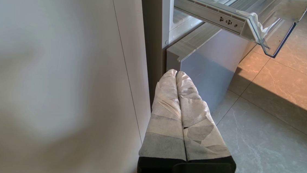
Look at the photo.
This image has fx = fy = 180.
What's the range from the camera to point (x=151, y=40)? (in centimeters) about 43.8 centimetres
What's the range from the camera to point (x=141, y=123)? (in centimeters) about 62.6 centimetres
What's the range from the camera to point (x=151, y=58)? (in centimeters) about 47.9 centimetres
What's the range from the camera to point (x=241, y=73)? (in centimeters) about 142.4 centimetres
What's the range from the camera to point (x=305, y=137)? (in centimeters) about 108.0 centimetres
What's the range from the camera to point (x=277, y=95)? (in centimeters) about 128.2 centimetres
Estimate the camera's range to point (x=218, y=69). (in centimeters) about 72.0 centimetres
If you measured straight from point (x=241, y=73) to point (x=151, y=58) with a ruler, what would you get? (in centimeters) about 118.8 centimetres
